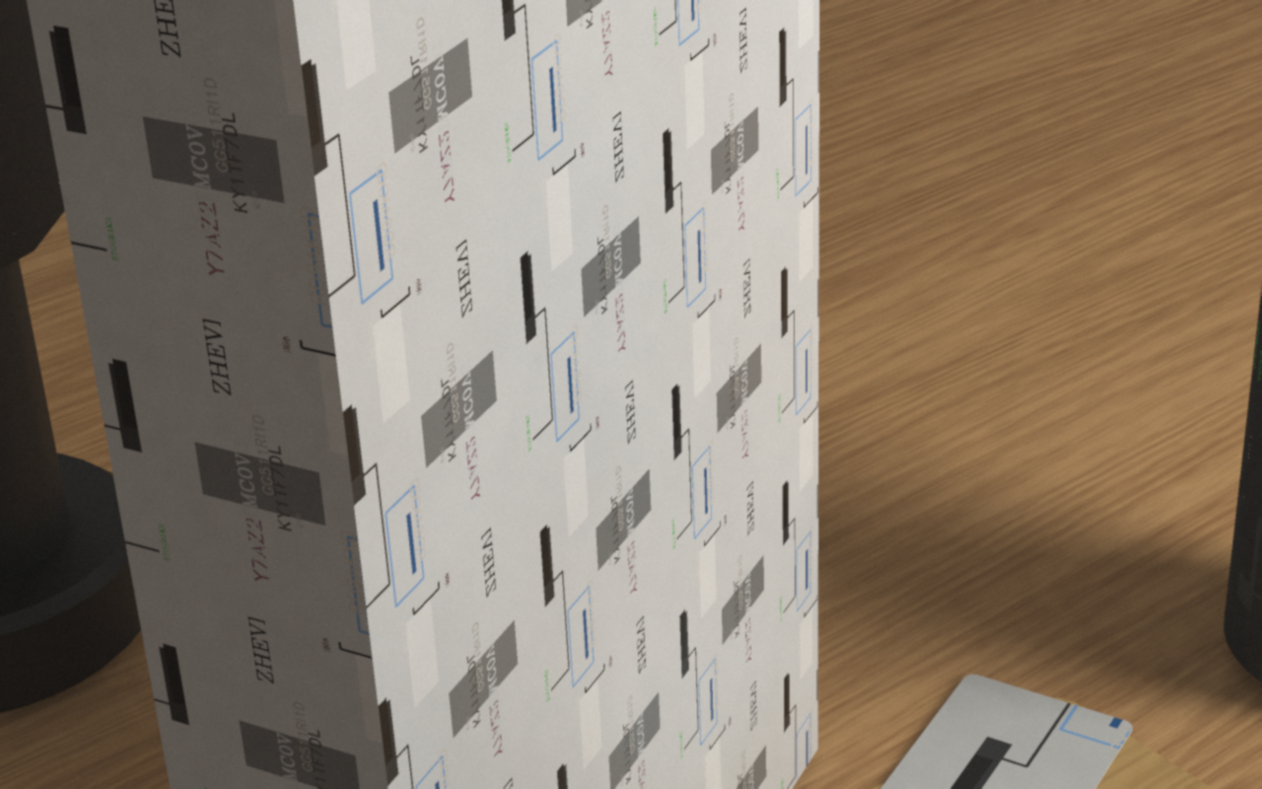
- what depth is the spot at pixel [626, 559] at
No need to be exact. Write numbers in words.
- Fifty-one centimetres.
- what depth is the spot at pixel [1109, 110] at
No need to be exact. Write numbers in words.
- One hundred eight centimetres.
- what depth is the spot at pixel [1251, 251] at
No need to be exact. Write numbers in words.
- Ninety-four centimetres.
